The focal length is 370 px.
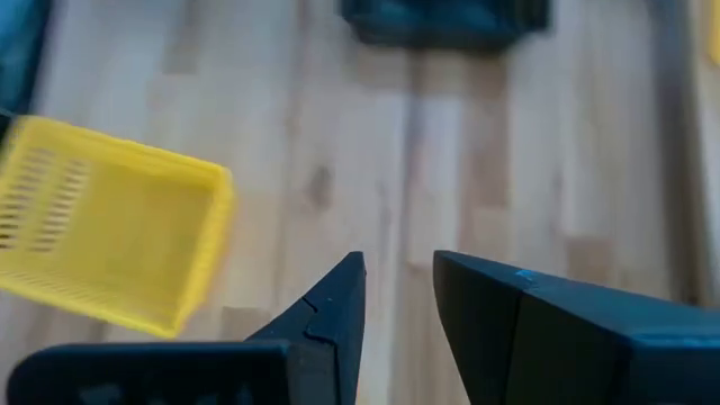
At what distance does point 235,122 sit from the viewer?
30.5 cm

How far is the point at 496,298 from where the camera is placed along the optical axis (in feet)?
0.23

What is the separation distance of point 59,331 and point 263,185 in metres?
0.20

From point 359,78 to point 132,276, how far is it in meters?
0.24

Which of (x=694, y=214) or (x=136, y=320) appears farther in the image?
(x=694, y=214)

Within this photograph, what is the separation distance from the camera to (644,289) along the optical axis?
280mm

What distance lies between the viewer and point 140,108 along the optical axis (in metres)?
0.31

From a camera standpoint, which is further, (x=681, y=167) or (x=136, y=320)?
(x=681, y=167)

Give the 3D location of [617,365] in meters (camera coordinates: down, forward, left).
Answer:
(0.016, 0.036, -0.025)

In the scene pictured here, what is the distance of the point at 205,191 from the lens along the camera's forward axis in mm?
292

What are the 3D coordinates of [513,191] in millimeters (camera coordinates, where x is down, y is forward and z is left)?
(-10, 292, -119)

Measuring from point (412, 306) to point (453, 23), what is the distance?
0.720 feet

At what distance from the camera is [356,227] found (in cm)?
29.0

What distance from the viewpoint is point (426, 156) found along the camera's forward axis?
0.30m

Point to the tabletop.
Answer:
(371, 169)

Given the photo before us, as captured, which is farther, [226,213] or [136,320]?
[226,213]

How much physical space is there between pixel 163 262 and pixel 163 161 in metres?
0.09

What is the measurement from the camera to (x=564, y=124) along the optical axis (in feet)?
0.98
